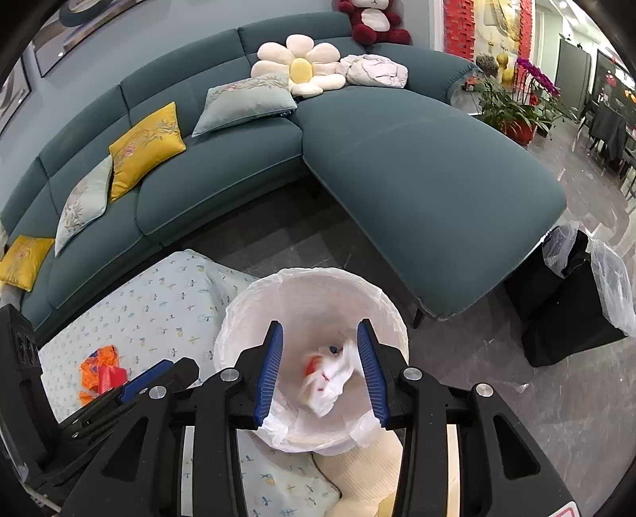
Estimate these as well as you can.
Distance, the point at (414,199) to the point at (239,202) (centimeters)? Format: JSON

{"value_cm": 66.7}

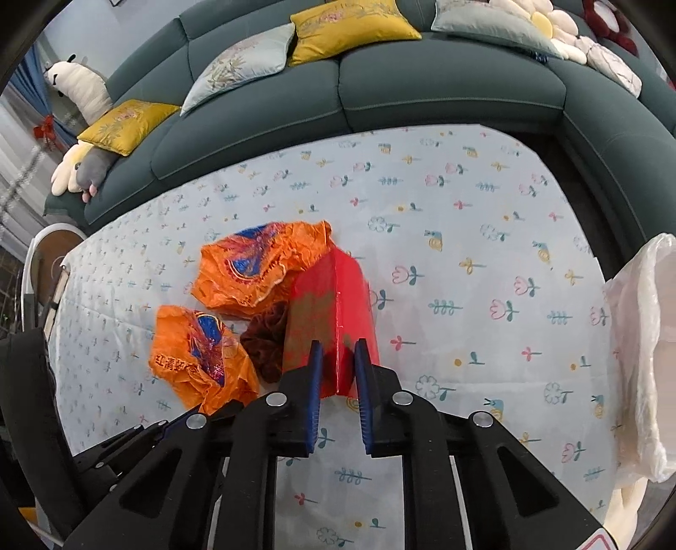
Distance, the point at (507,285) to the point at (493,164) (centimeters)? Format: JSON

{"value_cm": 14.3}

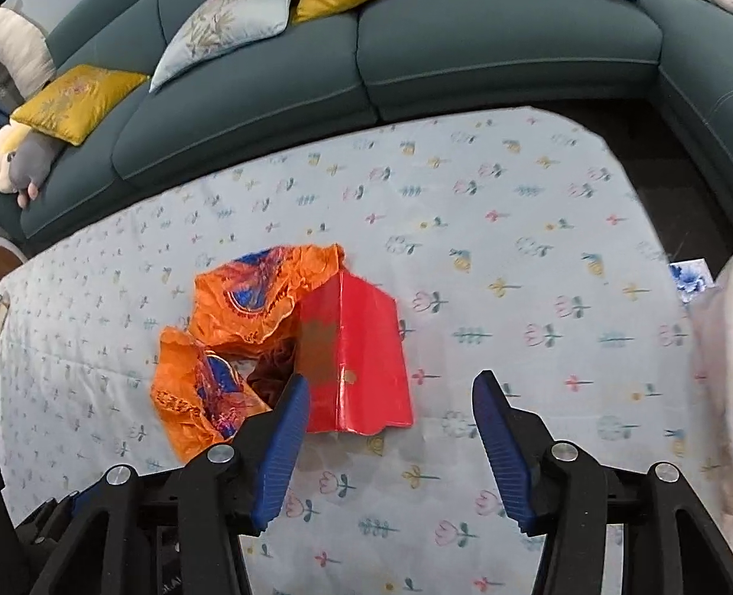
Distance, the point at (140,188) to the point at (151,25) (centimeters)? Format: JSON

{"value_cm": 72.0}

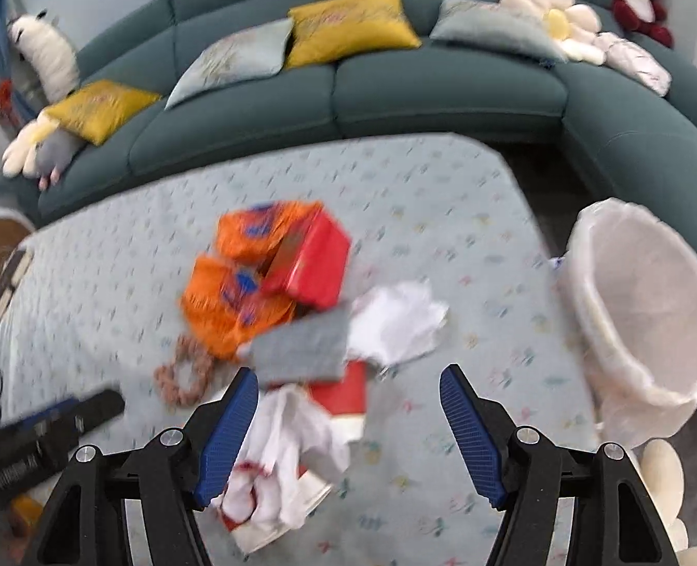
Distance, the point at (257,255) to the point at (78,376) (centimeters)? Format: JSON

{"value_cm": 30.5}

